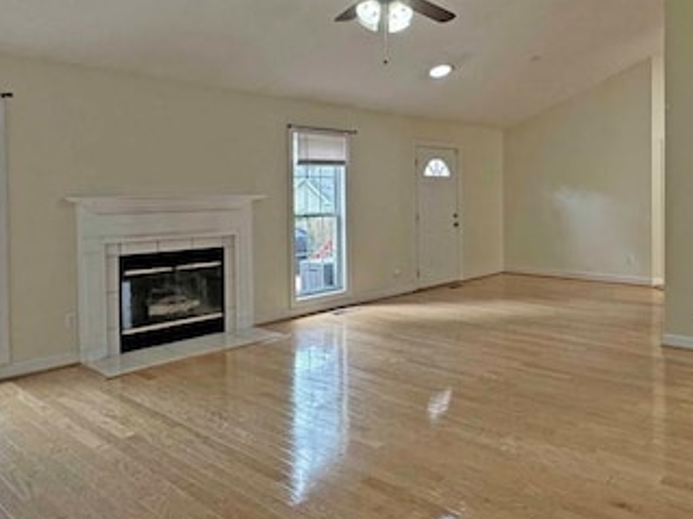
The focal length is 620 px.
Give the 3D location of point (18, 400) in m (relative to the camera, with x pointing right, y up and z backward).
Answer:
(-2.06, -0.89, -4.76)

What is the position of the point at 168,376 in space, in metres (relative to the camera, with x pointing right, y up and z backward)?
(-1.23, -0.83, -5.07)

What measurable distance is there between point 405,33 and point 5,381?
418 centimetres

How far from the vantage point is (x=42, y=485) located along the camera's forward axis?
11.0 feet

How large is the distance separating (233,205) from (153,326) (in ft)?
4.28

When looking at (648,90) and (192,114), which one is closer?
(192,114)

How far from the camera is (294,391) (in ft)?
14.6

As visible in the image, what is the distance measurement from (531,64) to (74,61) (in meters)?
4.67

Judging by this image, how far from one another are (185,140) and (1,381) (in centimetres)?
237

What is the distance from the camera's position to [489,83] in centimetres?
734

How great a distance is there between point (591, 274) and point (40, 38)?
7.10 metres

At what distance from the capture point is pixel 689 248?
4.68m

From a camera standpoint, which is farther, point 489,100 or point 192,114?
point 489,100

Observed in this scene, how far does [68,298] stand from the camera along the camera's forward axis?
559 centimetres

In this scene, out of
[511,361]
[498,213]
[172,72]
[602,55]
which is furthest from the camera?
[498,213]

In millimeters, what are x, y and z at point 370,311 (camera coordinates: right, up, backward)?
(337, -566, -7170)

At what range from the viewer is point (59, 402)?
464 cm

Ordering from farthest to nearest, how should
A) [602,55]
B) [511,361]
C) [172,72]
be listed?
[602,55], [172,72], [511,361]

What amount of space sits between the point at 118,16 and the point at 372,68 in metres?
2.44

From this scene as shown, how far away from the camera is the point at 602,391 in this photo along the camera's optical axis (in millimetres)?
3946

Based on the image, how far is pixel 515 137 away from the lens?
9.41 m

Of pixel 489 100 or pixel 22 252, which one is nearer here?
pixel 22 252

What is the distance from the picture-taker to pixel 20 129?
5.22m
